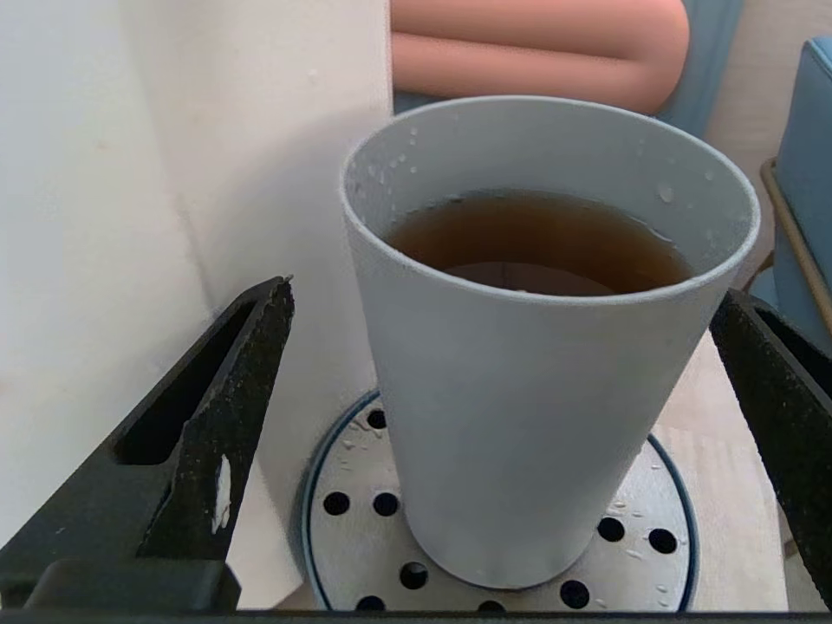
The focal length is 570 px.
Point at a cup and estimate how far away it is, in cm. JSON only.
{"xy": [525, 378], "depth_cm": 9.3}
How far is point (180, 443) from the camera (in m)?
0.079
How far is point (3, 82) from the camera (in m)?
0.075
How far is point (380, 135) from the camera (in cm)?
11.9
